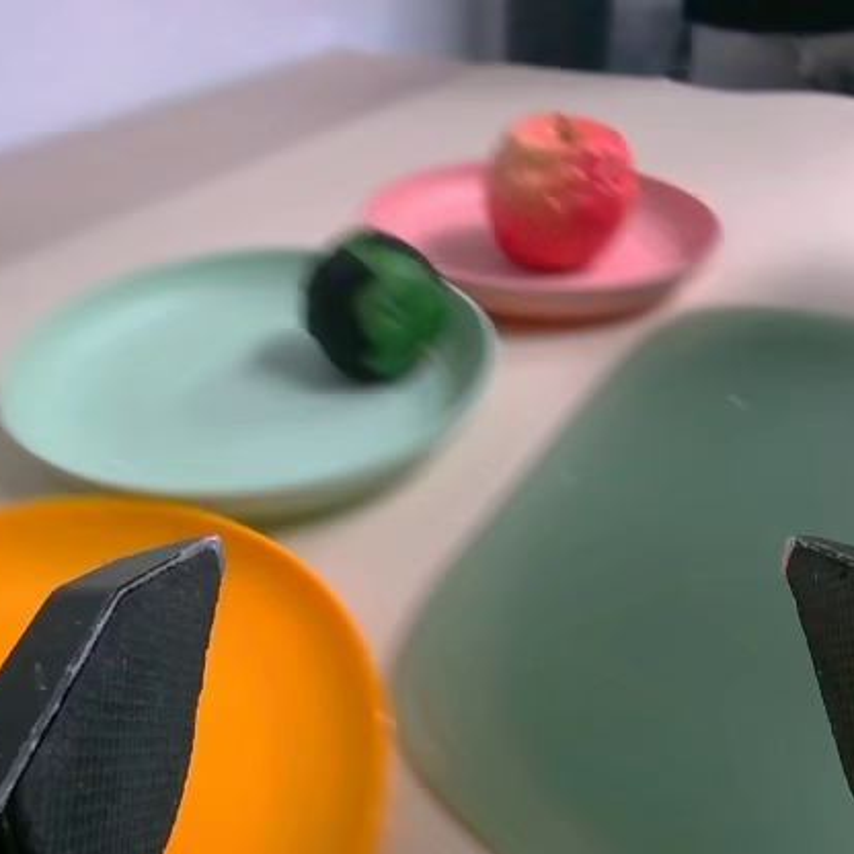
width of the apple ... 3 inches
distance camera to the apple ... 15 inches
